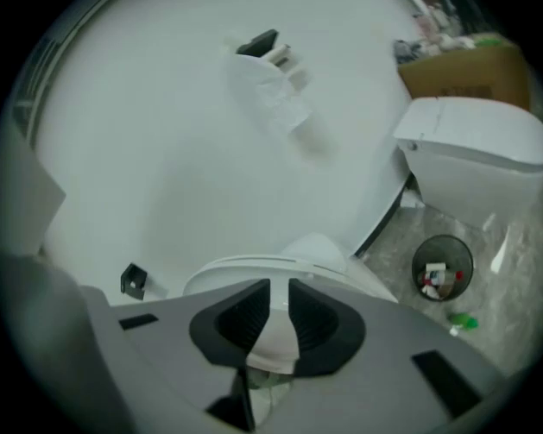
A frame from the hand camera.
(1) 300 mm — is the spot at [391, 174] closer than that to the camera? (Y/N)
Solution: N
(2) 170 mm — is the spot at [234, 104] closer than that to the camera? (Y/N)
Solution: N
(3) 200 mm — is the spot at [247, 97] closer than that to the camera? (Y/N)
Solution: N
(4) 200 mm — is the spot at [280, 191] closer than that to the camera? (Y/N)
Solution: N
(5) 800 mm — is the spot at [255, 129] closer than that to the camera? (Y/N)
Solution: Y
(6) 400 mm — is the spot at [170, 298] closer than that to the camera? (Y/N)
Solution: N
